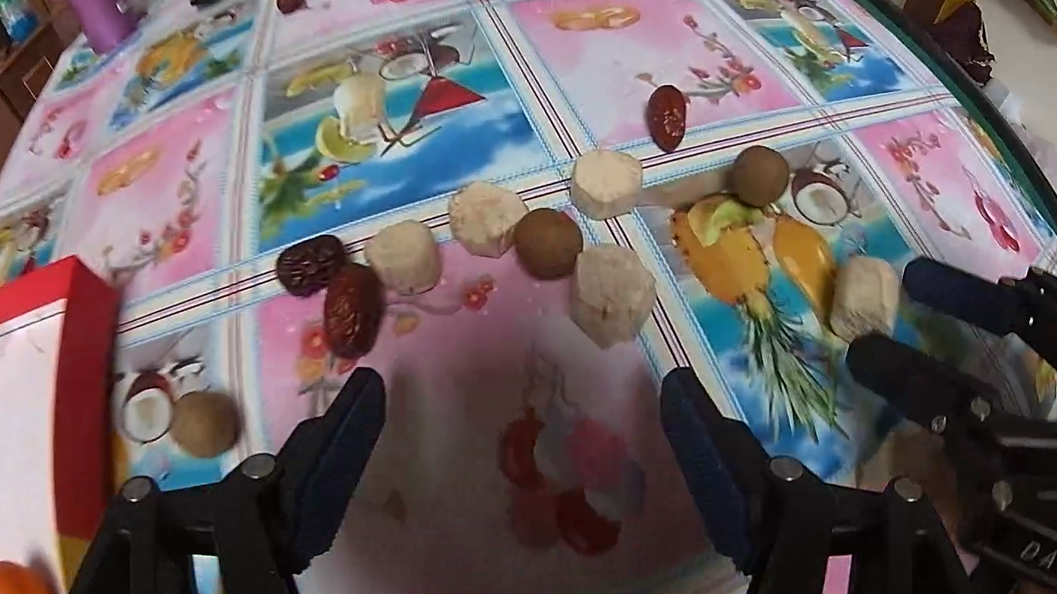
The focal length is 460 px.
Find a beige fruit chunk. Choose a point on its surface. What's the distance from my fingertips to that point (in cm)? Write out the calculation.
Where the fingertips would meet: pixel (519, 377), depth ≈ 13.1 cm
Beige fruit chunk: pixel (610, 286), depth ≈ 13.2 cm
Ahead = object depth − fingertip depth = 13.2 − 13.1 = 0.1 cm
Right of the fingertips ≈ 2.6 cm
Down from the fingertips ≈ -2.7 cm
Distance = √(ahead² + right² + down²) = √(0.1² + 2.6² + (-2.7)²) = 3.7 cm
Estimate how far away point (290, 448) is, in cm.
7.7
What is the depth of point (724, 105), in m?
0.199
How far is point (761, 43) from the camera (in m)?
0.229
